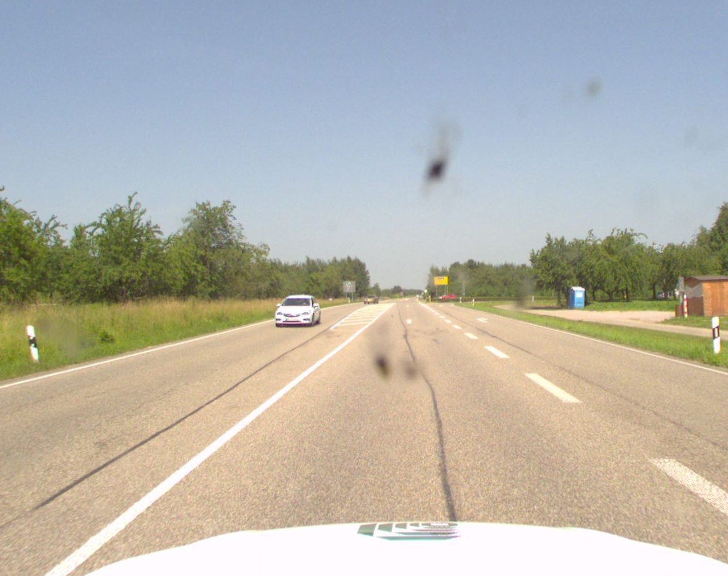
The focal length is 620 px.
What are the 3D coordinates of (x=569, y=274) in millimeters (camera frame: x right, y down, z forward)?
(21257, -1313, 62097)

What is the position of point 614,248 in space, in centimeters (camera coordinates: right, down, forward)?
(2749, -422, 6557)

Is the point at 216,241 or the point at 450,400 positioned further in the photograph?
the point at 216,241

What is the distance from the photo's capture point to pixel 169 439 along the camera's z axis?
6625 millimetres

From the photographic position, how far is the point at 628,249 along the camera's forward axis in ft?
203

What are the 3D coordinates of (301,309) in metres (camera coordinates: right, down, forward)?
(-2.89, 1.02, 29.99)

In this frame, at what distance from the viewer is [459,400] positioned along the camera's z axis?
855 centimetres

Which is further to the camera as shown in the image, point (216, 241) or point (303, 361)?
point (216, 241)

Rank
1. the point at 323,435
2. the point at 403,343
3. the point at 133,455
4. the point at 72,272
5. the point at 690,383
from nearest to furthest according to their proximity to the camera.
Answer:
the point at 133,455
the point at 323,435
the point at 690,383
the point at 403,343
the point at 72,272

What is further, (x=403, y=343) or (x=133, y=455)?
(x=403, y=343)

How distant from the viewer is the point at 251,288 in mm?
74656

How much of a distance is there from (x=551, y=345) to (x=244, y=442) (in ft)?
41.2

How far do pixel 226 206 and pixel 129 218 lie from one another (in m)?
20.4

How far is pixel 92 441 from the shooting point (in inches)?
261

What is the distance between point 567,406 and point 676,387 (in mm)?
2512

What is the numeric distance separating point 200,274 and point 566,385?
5211cm

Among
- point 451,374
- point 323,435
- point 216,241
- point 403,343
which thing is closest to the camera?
point 323,435

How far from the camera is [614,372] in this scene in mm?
11073

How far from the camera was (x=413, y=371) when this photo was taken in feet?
38.9

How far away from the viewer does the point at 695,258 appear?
63853mm

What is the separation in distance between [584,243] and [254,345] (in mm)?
53534

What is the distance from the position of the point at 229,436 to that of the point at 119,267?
36.2 meters

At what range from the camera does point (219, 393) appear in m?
9.72
